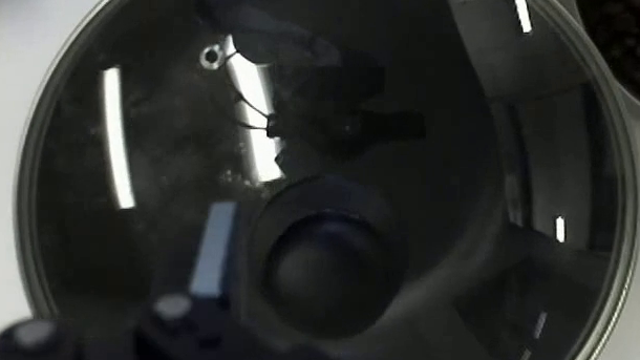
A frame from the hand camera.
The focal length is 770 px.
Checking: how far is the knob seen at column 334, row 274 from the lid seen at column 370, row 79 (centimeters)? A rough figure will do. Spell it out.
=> eight centimetres
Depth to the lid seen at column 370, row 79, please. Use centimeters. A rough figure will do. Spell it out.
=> twenty-nine centimetres
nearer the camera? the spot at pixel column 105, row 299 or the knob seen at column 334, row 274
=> the knob seen at column 334, row 274
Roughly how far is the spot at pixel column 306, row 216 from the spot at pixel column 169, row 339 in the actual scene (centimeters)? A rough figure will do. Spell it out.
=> fifteen centimetres
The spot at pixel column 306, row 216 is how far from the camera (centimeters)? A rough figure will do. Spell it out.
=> twenty-five centimetres
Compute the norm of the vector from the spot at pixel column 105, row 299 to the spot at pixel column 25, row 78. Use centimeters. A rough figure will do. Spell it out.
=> fifteen centimetres
